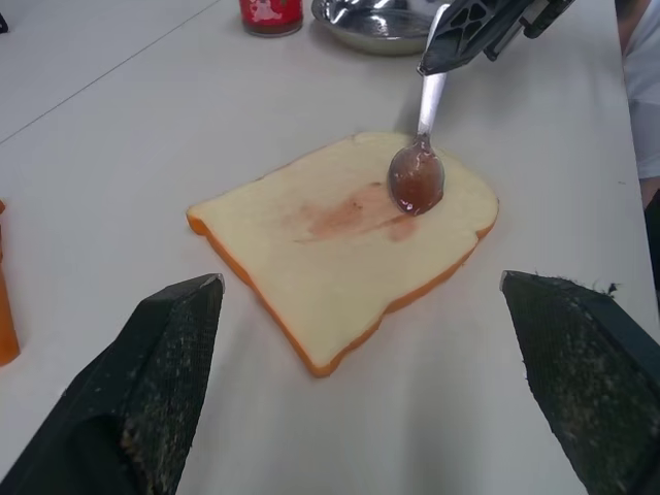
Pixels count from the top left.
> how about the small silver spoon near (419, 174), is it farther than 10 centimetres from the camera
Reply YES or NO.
YES
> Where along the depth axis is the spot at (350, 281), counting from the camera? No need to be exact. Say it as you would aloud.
eighteen centimetres
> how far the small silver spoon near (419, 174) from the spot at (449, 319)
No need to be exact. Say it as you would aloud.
seven centimetres
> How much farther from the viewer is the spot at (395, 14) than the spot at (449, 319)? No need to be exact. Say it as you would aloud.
twenty-one centimetres
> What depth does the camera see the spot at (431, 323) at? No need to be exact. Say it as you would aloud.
eighteen centimetres
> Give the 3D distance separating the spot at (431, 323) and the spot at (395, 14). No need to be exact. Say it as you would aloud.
thirty-three centimetres
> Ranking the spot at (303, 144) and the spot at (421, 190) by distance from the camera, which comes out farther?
the spot at (303, 144)
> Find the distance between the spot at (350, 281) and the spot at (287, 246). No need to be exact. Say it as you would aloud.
four centimetres
